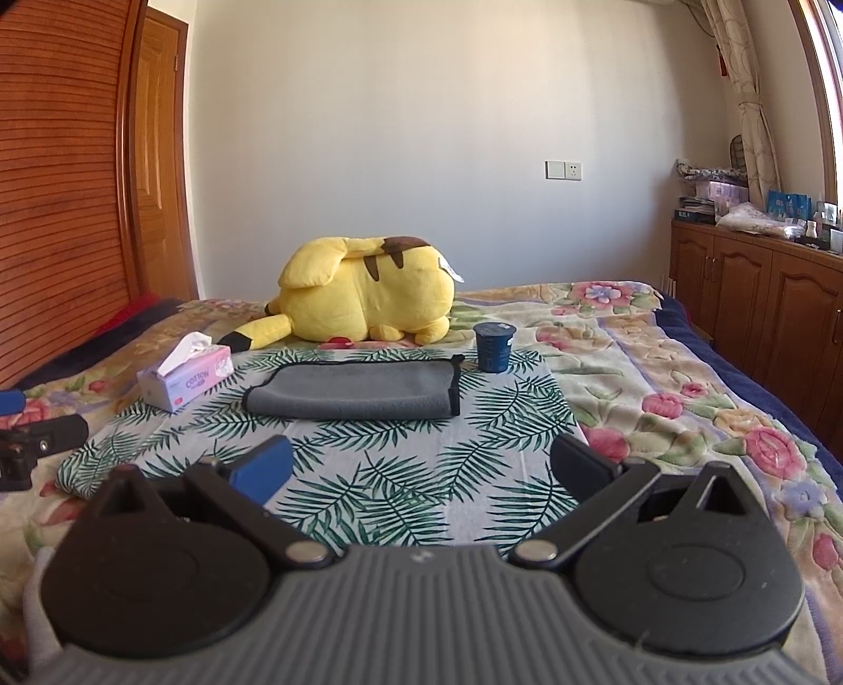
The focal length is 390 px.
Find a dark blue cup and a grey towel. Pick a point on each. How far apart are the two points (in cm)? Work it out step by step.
Dark blue cup: at (493, 334), depth ≈ 58.6 cm
Grey towel: at (335, 391), depth ≈ 53.8 cm
Difference in the image plane ≈ 24.4 cm
Depth difference = 58.6 - 53.8 = 4.8 cm
Distance = √(difference in the image plane² + depth difference²) = √(24.4² + 4.8²) = 24.9 cm
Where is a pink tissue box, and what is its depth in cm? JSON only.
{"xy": [171, 391], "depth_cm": 48.7}
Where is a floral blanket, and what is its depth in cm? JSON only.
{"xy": [639, 395], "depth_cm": 54.0}
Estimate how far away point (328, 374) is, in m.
0.601
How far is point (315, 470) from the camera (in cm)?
38.8
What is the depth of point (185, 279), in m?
1.771
